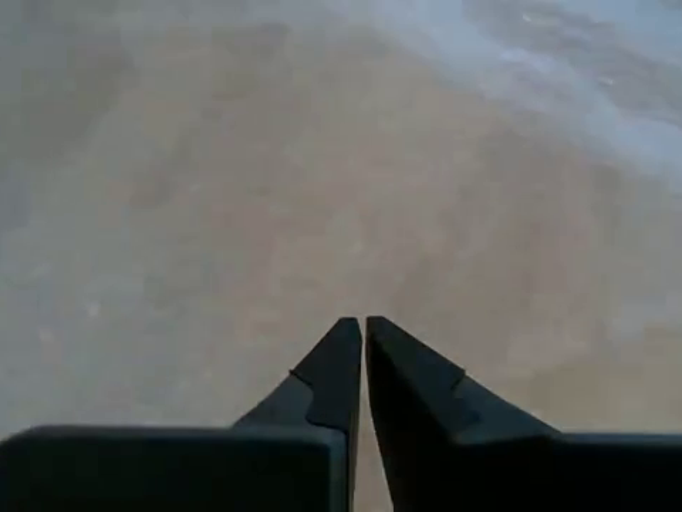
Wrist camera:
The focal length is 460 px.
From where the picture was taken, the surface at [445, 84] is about 19 cm away.
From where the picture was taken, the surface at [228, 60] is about 18 cm away.
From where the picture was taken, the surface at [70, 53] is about 18 cm away.
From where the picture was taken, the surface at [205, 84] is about 18 cm away.
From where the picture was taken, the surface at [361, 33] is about 19 cm away.
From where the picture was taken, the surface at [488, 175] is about 18 cm away.
